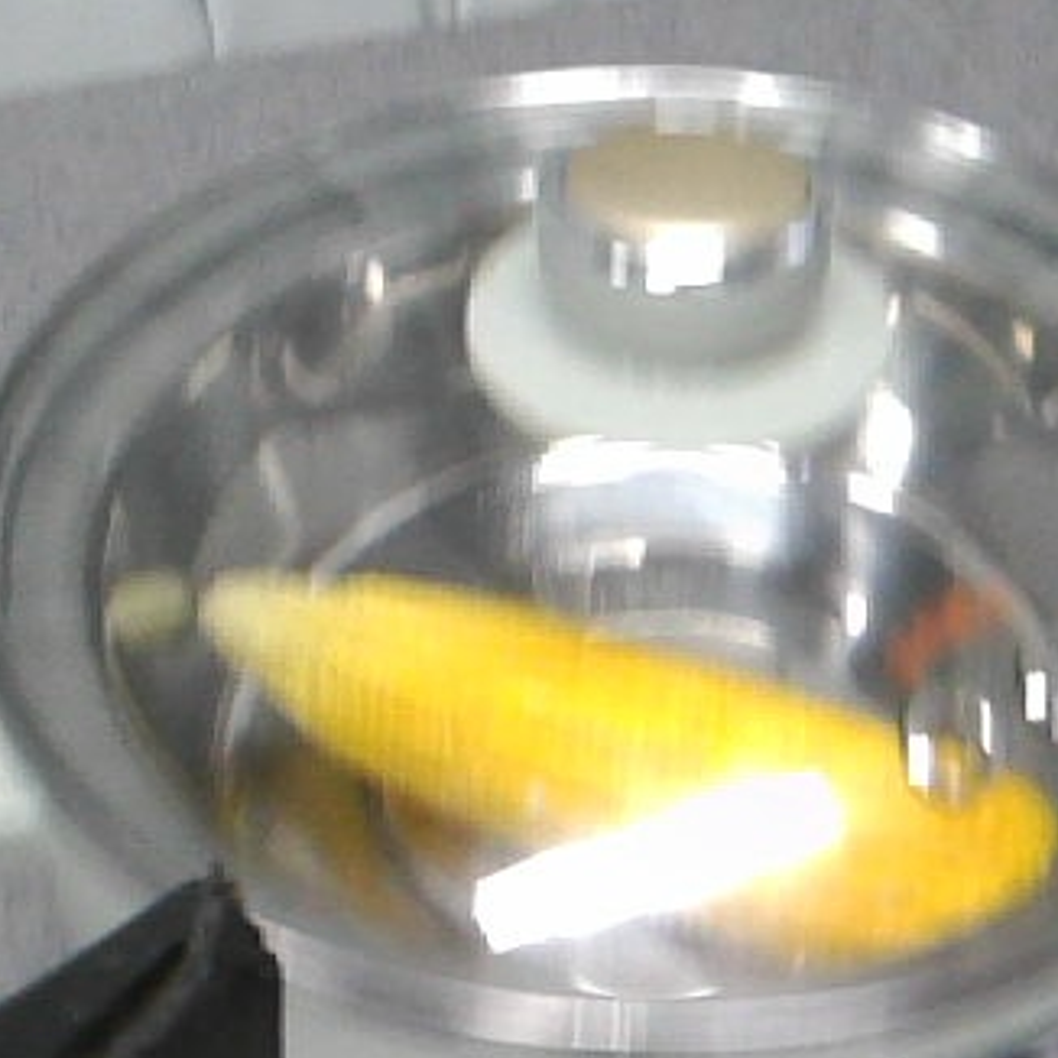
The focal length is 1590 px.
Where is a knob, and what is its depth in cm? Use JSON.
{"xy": [683, 248], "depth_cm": 23.1}
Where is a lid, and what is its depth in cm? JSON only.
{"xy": [692, 556], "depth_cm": 38.4}
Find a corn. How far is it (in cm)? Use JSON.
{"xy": [540, 728], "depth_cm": 29.5}
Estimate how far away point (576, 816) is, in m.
0.29
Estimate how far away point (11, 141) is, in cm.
56.3
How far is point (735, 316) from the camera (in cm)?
24.0
